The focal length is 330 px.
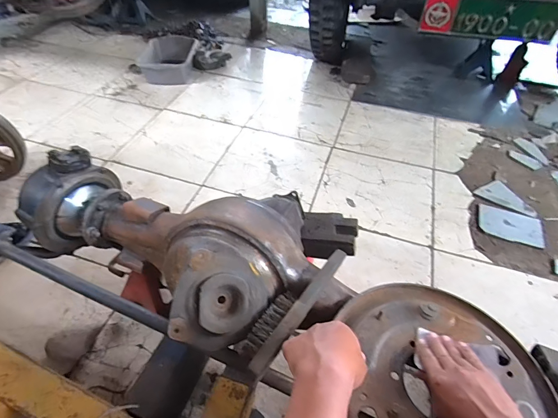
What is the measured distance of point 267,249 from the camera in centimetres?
51.1

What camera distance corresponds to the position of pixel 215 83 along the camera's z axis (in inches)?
64.56

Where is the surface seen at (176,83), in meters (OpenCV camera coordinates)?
(-0.509, -0.624, 1.618)

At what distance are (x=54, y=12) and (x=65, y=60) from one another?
1.758ft

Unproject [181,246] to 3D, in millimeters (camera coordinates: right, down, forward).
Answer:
(-157, 60, 524)

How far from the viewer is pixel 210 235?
20.62 inches

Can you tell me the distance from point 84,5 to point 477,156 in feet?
7.688

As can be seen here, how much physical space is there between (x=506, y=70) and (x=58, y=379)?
7.496 feet

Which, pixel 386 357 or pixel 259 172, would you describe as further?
pixel 259 172

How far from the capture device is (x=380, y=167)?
125.8 centimetres

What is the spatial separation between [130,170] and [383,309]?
3.396 feet

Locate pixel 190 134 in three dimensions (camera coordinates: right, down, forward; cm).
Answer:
(-36.9, -31.3, 136.0)

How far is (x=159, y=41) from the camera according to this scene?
1.679m

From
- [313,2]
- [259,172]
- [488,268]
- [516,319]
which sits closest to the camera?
[516,319]

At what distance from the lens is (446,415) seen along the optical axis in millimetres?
377

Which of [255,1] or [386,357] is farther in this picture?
[255,1]

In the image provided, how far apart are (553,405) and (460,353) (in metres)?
0.131

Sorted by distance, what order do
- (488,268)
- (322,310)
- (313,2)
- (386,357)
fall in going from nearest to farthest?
(386,357) < (322,310) < (488,268) < (313,2)

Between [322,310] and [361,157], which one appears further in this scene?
[361,157]

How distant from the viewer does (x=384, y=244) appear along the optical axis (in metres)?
1.024

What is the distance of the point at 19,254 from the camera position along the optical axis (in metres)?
0.550

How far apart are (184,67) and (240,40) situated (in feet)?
1.632

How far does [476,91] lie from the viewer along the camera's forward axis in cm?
170.7
